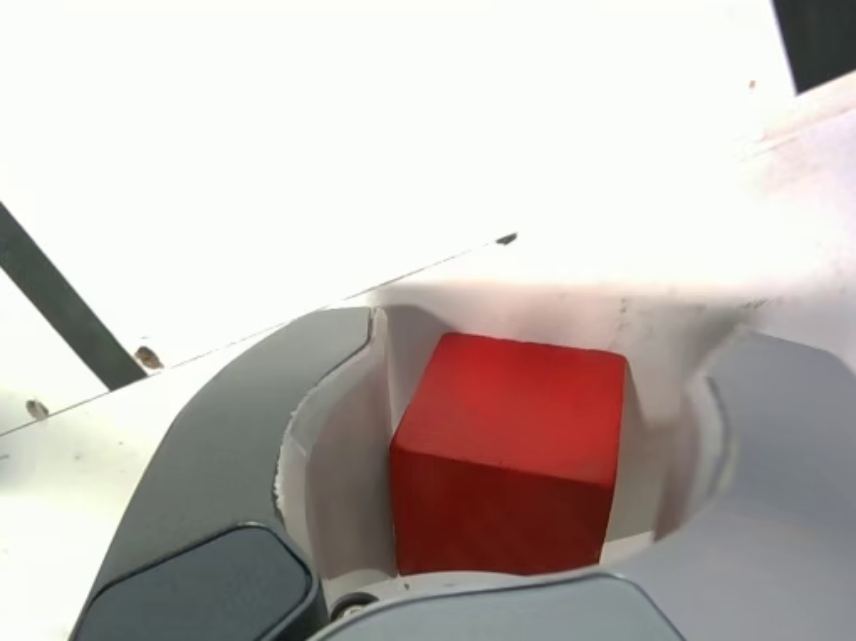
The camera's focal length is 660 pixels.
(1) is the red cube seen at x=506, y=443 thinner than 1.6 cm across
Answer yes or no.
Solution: No.
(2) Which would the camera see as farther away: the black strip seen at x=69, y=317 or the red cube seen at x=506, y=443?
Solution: The black strip is further away.
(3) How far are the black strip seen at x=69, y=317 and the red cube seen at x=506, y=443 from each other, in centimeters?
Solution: I get 13.8 cm.
